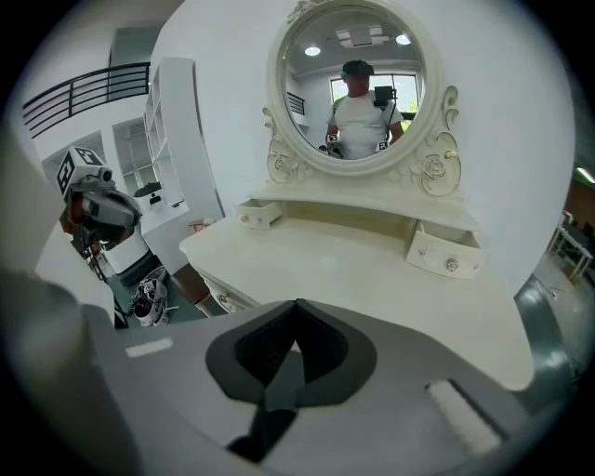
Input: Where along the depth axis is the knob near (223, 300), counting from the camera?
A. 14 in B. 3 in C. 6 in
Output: A
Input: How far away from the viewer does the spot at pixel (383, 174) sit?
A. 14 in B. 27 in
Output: A
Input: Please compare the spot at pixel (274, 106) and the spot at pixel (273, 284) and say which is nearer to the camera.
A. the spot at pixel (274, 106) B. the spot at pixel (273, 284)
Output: B
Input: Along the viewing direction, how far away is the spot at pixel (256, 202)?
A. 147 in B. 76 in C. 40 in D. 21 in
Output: D
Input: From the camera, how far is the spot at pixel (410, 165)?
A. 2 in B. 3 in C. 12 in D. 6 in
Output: C
